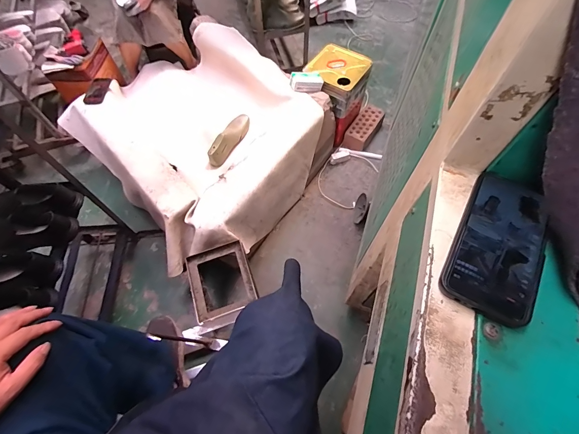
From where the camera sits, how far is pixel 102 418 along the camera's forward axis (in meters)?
0.48

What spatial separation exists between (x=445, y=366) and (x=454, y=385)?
0.051ft

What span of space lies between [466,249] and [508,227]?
55mm

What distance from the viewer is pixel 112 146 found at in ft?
3.70

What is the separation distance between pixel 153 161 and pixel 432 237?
99.2cm

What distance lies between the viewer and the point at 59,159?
145.9 centimetres

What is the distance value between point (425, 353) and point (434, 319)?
3.4 cm

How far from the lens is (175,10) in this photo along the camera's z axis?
145.7cm

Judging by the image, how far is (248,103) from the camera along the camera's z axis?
4.447 ft

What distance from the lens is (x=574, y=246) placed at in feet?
0.90

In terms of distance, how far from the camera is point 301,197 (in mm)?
1413

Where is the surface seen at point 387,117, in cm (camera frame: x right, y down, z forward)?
(51.0, -52.3, 162.1)

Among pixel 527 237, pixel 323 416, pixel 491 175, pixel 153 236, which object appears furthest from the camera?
pixel 153 236

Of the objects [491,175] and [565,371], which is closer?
[565,371]

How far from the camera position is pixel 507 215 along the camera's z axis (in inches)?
13.37

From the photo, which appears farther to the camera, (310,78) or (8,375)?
(310,78)

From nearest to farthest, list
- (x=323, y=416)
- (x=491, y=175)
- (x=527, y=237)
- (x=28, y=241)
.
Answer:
(x=527, y=237) → (x=491, y=175) → (x=28, y=241) → (x=323, y=416)

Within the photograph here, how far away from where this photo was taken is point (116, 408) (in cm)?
52.8

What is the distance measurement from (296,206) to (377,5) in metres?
1.59

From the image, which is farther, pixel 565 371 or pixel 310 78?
pixel 310 78

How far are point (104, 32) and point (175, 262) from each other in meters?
1.90

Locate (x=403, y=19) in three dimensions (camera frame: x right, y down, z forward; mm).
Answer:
(715, -1249, 1948)

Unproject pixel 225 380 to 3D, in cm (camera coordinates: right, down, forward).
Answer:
(-9.5, 24.1, 45.3)
